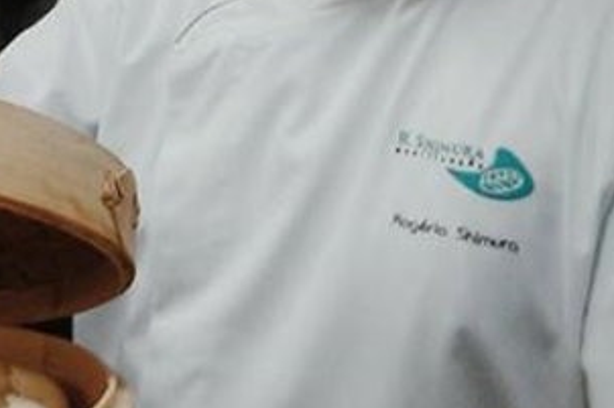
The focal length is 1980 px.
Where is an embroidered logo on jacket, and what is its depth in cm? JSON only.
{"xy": [470, 165], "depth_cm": 108.8}
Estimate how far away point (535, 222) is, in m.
1.068
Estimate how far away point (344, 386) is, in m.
1.102
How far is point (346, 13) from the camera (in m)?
1.190
